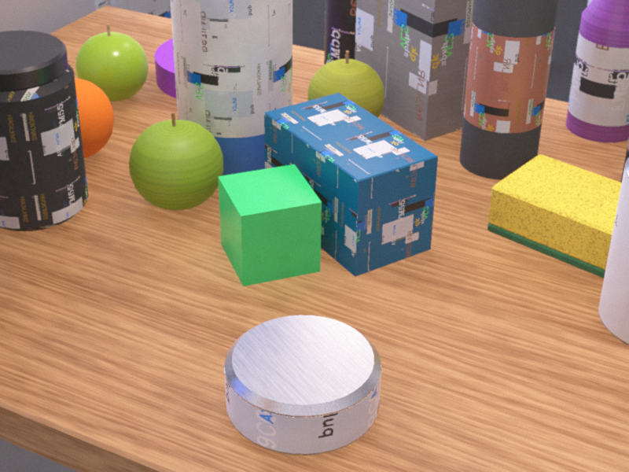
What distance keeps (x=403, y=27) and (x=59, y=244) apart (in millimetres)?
321

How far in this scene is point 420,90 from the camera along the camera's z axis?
0.86 metres

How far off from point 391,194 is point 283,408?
0.636 ft

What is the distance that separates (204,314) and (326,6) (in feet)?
1.22

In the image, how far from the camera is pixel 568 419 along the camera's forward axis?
1.954ft

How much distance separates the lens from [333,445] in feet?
1.85

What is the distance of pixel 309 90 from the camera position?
872 mm

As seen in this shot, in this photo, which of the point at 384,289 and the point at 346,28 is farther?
the point at 346,28

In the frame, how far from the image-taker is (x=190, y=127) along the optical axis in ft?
2.49

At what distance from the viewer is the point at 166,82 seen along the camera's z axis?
943 mm

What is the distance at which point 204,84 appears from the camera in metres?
0.77

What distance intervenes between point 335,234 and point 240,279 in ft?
0.23

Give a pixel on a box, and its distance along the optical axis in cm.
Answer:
[358,179], 67.3 cm

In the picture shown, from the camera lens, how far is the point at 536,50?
0.77 m

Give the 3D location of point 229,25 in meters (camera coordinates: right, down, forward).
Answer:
(-0.059, -0.145, 0.746)

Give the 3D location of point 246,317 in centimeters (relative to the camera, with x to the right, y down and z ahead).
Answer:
(-4.2, 5.1, 67.3)

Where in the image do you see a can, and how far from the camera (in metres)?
(303, 385), 0.564 metres

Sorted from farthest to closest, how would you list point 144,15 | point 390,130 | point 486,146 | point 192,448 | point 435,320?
point 144,15
point 486,146
point 390,130
point 435,320
point 192,448

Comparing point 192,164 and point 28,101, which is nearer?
point 28,101
